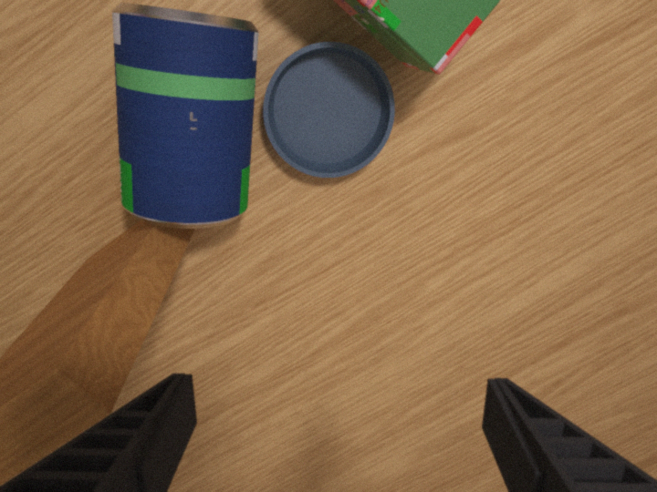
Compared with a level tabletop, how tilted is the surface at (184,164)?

roughly 9°

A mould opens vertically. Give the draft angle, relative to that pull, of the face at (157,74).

roughly 78°

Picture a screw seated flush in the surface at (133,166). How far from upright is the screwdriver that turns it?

roughly 38°

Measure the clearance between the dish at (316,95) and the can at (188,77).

roughly 0.9 centimetres

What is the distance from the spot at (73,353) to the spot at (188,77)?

roughly 13.7 centimetres

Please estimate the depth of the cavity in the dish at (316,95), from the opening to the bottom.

roughly 1.4 centimetres

